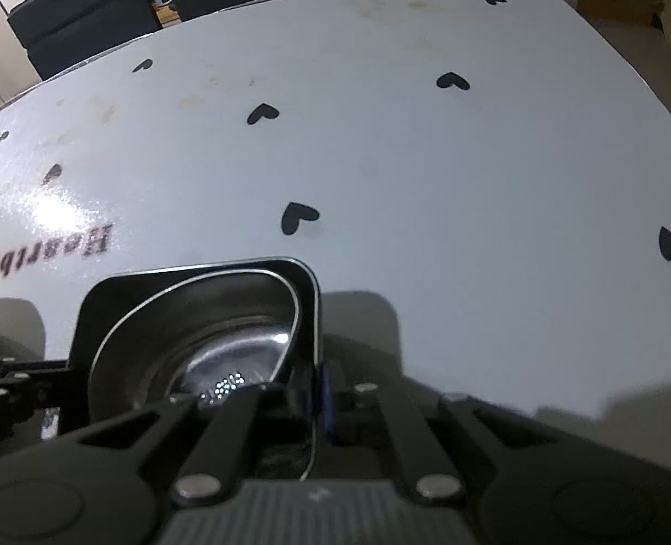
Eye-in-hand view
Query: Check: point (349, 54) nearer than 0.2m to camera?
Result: no
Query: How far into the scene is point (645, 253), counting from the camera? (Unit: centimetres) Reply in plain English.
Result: From the lens, point (645, 253) is about 20.4cm away.
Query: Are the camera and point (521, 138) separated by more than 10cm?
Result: yes
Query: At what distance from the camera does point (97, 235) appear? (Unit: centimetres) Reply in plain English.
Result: Relative to the camera, point (97, 235) sits at a depth of 27.5cm.
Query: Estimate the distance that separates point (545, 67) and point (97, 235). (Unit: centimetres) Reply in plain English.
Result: The segment joining point (545, 67) and point (97, 235) has a length of 40.5cm.
